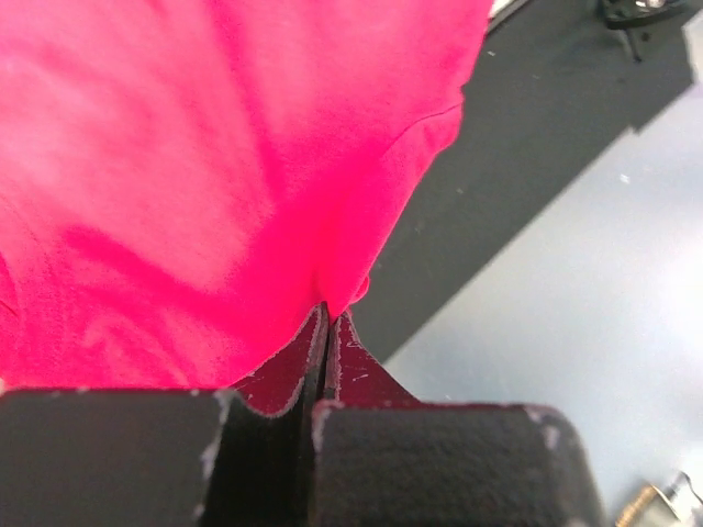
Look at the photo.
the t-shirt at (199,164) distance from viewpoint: 19.5 cm
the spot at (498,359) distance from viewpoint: 31.1 cm
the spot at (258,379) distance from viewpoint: 8.5 cm
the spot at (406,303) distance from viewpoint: 27.1 cm
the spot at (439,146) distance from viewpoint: 24.5 cm
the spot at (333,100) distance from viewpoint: 20.8 cm
